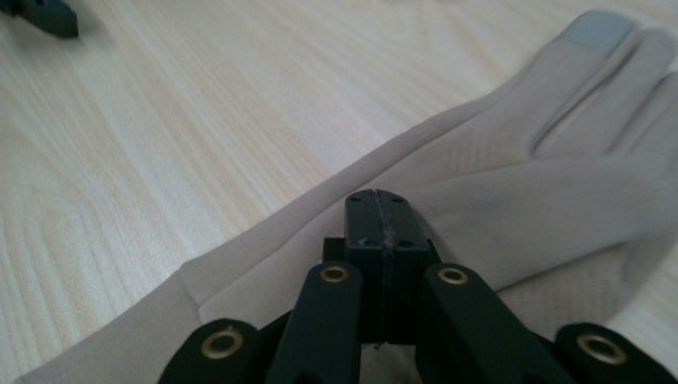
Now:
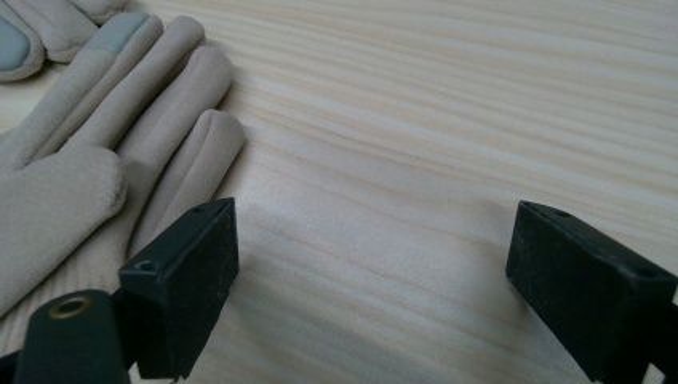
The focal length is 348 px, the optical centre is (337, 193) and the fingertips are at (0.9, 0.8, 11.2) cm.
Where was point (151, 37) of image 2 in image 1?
[630, 47]
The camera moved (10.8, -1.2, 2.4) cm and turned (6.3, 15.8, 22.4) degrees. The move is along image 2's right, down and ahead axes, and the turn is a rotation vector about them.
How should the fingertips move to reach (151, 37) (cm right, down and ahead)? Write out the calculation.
Same point in image 1: (630, 47)
Lens distortion: small
Corrected for the turn = (630, 47) rotated by (-6.3, -15.8, -22.4) degrees = (434, 42)
Shift in x = 434 - 151 = 283 px
Pixels from centre = 434 - 337 = 97 px
Depth = (focal length * move right - pixels from centre * move ahead) / shift = (348 * 10.8 - 97 * 2.4) / 283 = (3758.4 - 232.8) / 283 = 3525.6 / 283 = 12.5 cm
Right of the camera = (x - centre x) * depth / focal length = (151 - 337) * 12.5 / 348 = -6.7 cm
Down from the camera = (y - centre y) * depth / focal length = (37 - 193) * 12.5 / 348 = -5.6 cm
Offset = (right, down, depth) - fingertips = (-6.7, -5.6, 12.5) - (0.9, 0.8, 11.2) = (-7.6, -6.4, 1.3) cm
Is that point where the fingertips would close? no
